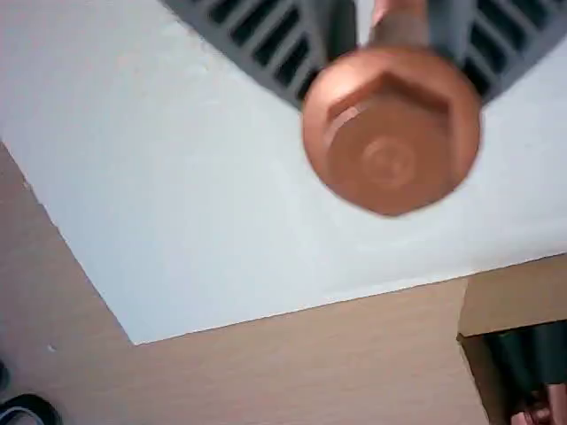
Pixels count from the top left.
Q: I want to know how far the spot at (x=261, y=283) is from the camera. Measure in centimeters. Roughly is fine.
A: 29 centimeters
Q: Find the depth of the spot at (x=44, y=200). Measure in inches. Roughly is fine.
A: 12 inches
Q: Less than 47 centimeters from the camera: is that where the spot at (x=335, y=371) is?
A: Yes
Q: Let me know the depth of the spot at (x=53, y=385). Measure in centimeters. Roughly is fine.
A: 25 centimeters
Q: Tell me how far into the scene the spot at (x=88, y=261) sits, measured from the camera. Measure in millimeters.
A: 283 millimeters
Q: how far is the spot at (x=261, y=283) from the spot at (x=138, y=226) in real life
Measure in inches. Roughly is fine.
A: 4 inches
